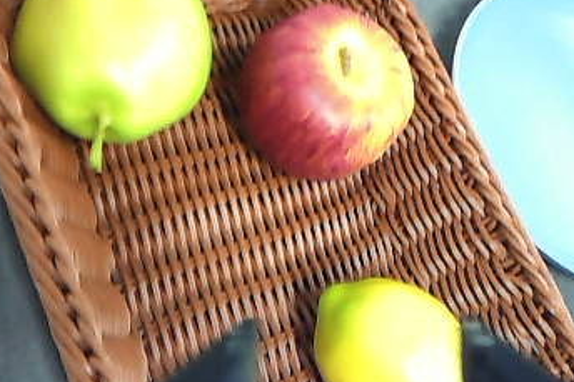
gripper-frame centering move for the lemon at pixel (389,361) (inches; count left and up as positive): (-0.4, -3.5)
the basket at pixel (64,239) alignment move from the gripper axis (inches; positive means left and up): (+3.9, -1.3)
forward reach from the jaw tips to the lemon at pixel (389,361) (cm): 12.9
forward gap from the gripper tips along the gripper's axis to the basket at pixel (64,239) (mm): 118
